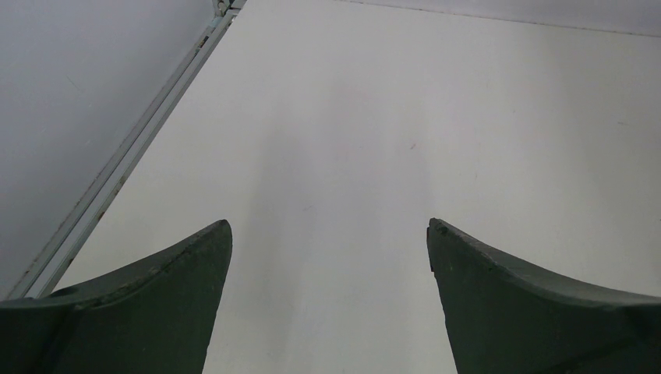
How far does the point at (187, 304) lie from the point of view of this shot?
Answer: Approx. 101 millimetres.
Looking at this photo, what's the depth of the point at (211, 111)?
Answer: Approx. 341 millimetres.
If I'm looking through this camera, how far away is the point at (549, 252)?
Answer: Approx. 255 millimetres.
